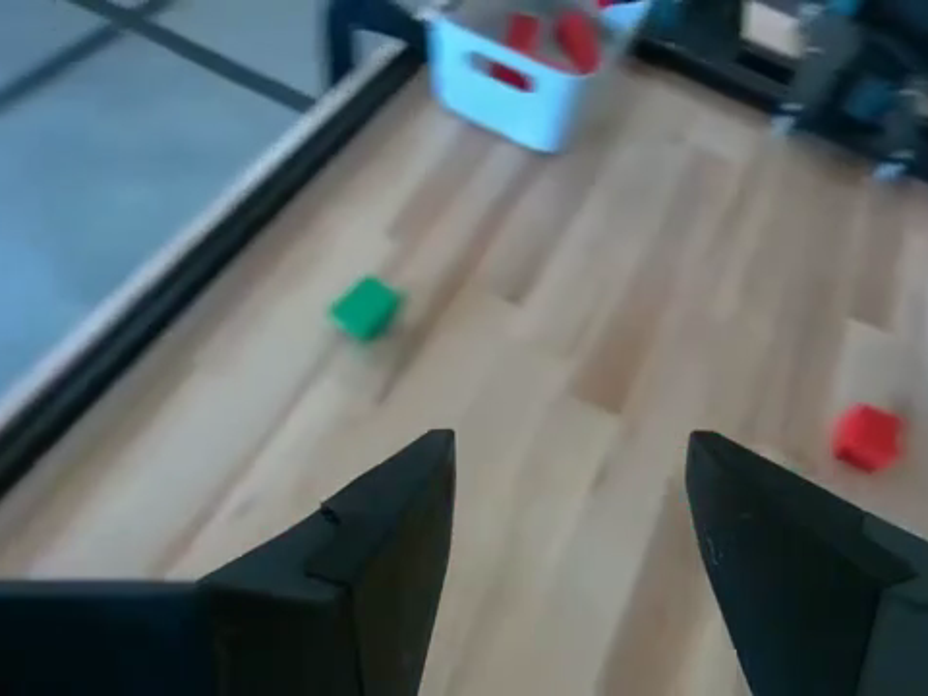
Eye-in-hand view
<question>Please give distance of the red cube at pixel (867, 435) from the green cube at pixel (362, 306). I need it in metres. Digits only.</question>
<answer>0.333</answer>
<question>Is the green cube at pixel (362, 306)'s width under 0.026m?</question>
<answer>no</answer>
